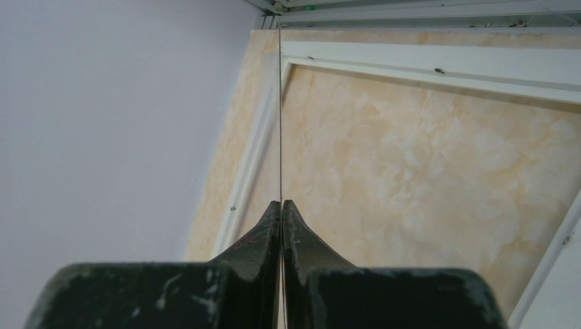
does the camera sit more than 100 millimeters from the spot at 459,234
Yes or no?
Yes.
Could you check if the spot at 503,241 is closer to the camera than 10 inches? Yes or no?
Yes.
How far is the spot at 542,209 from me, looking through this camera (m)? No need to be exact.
Close to 0.16 meters.
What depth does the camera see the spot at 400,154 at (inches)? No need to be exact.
Close to 10 inches.
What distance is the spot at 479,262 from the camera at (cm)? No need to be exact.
I'd say 18 centimeters.
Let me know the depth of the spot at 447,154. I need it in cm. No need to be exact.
I'd say 21 centimeters.
